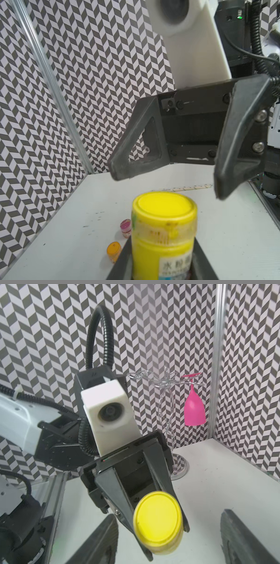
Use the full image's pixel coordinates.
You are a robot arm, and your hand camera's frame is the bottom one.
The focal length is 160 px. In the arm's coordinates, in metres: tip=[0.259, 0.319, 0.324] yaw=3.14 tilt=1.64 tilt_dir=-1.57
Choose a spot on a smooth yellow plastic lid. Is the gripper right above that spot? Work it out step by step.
Smooth yellow plastic lid: pixel (156, 522)
Spot straight below the gripper: (166, 534)
Error right in the picture ≈ -0.006 m
Error up in the picture ≈ 0.006 m
Picture right, in the arm's axes = (cos(yaw), sin(yaw)) = (cos(3.14), sin(3.14)) = (-1.000, 0.002)
Picture up, in the arm's axes = (-sin(yaw), cos(yaw)) = (-0.002, -1.000)
Move = error right * picture right + error up * picture up = -0.006 * (-1.000, 0.002) + 0.006 * (-0.002, -1.000) = (0.006, -0.006) m
New position = tip + move = (0.259, 0.319) + (0.006, -0.006) = (0.265, 0.313) m
Distance to move = sqrt(0.006^2 + (-0.006)^2) = 0.008 m
Lined up (within 0.02 m)? 0.008 < 0.02, so yes
